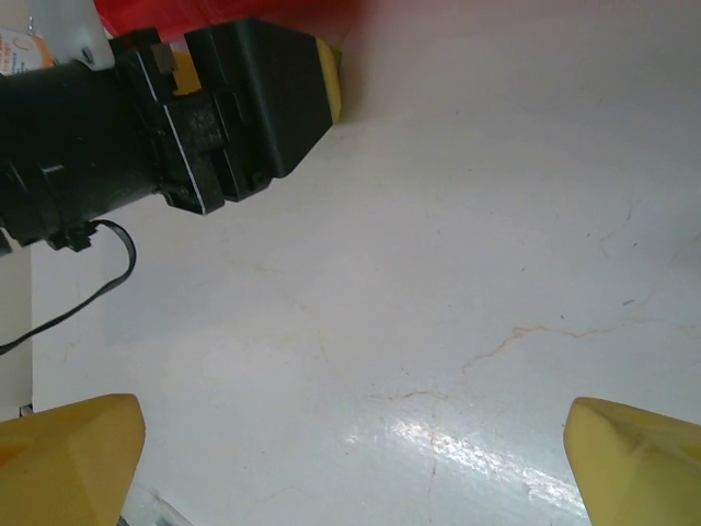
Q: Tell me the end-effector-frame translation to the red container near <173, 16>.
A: Left by 9.7 cm, up by 8.7 cm and forward by 19.5 cm
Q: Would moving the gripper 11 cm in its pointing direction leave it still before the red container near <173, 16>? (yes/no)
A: Yes
